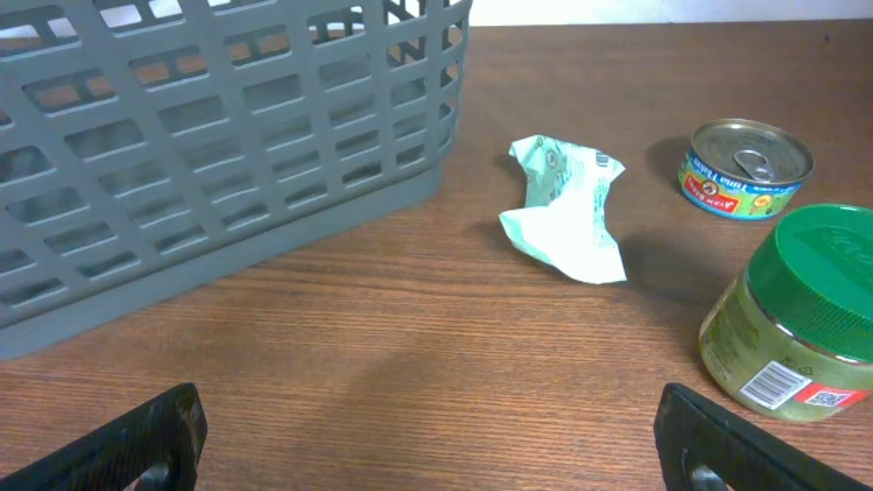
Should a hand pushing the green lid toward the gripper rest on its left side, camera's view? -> No.
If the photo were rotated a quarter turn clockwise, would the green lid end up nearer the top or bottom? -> Bottom.
